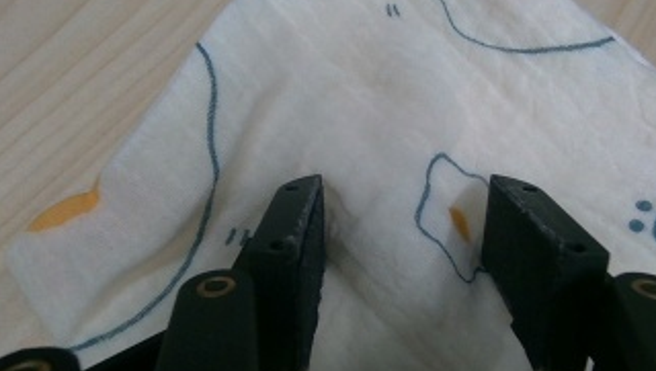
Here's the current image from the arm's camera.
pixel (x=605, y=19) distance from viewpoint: 5.1 inches
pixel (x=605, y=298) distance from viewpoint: 2.5 inches
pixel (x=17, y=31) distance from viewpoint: 5.6 inches
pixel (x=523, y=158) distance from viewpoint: 3.7 inches
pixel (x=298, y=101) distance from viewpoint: 4.0 inches
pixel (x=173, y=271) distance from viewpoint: 3.7 inches
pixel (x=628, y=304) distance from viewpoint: 2.3 inches
